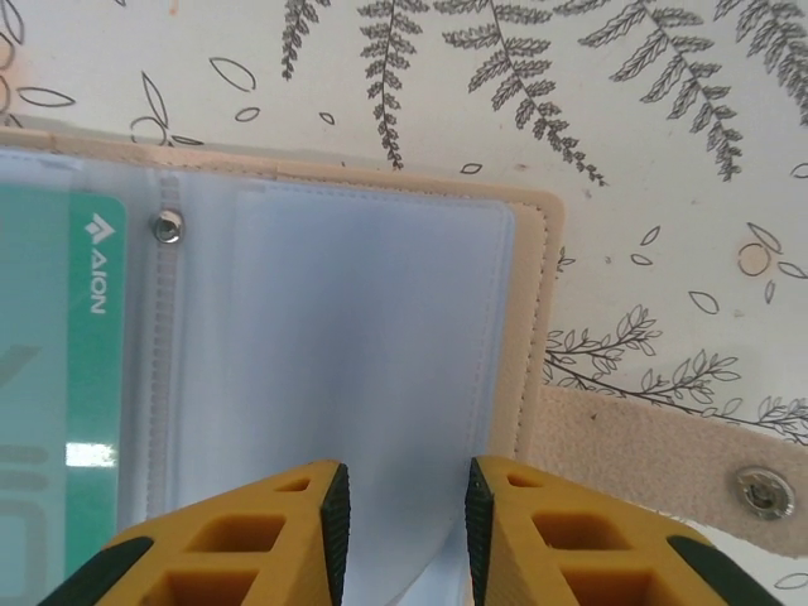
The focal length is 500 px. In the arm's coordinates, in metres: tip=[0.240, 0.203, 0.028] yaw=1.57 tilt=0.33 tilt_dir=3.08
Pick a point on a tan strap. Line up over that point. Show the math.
Tan strap: pixel (657, 462)
Where the gripper would land: (407, 459)
Gap right in the image ≈ 0.055 m
Gap up in the image ≈ -0.003 m
Image right, in the arm's axes = (cos(yaw), sin(yaw)) = (cos(1.57), sin(1.57)) = (0.001, 1.000)
Image up, in the arm's axes = (-sin(yaw), cos(yaw)) = (-1.000, 0.001)
Move = gap right * image right + gap up * image up = 0.055 * (0.001, 1.000) + (-0.003) * (-1.000, 0.001) = (0.003, 0.055) m
New position = tip + move = (0.240, 0.203) + (0.003, 0.055) = (0.243, 0.258) m
Length of the move = sqrt(0.003^2 + 0.055^2) = 0.055 m
Already lined up (within 0.02 m)? 0.055 >= 0.02, so no
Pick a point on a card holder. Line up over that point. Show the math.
Card holder: pixel (366, 340)
Where the gripper would land: (407, 459)
Gap right in the image ≈ -0.008 m
Gap up in the image ≈ 0.026 m
Image right, in the arm's axes = (cos(yaw), sin(yaw)) = (cos(1.57), sin(1.57)) = (0.001, 1.000)
Image up, in the arm's axes = (-sin(yaw), cos(yaw)) = (-1.000, 0.001)
Move = gap right * image right + gap up * image up = -0.008 * (0.001, 1.000) + 0.026 * (-1.000, 0.001) = (-0.026, -0.008) m
New position = tip + move = (0.240, 0.203) + (-0.026, -0.008) = (0.214, 0.195) m
Length of the move = sqrt((-0.026)^2 + (-0.008)^2) = 0.027 m
Already lined up (within 0.02 m)? 0.027 >= 0.02, so no
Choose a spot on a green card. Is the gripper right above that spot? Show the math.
Green card: pixel (94, 340)
Where the gripper would land: (407, 459)
Gap right in the image ≈ -0.062 m
Gap up in the image ≈ 0.026 m
Image right, in the arm's axes = (cos(yaw), sin(yaw)) = (cos(1.57), sin(1.57)) = (0.001, 1.000)
Image up, in the arm's axes = (-sin(yaw), cos(yaw)) = (-1.000, 0.001)
Move = gap right * image right + gap up * image up = -0.062 * (0.001, 1.000) + 0.026 * (-1.000, 0.001) = (-0.026, -0.062) m
New position = tip + move = (0.240, 0.203) + (-0.026, -0.062) = (0.214, 0.141) m
Length of the move = sqrt((-0.026)^2 + (-0.062)^2) = 0.067 m
Lined up (within 0.02 m)? 0.067 >= 0.02, so no
